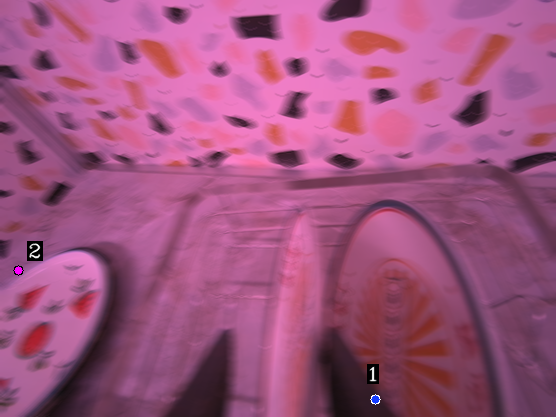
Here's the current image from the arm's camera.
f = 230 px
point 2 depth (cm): 40.2
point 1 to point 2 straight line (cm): 58.3
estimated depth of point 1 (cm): 6.0
